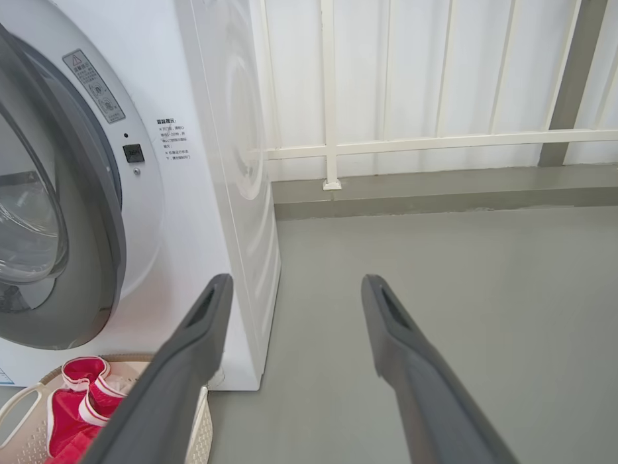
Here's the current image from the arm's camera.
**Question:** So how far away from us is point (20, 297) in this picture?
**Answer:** 16.2 inches

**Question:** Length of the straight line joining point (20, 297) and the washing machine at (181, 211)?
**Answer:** 10.3 inches

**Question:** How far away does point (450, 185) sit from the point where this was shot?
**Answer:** 48.8 inches

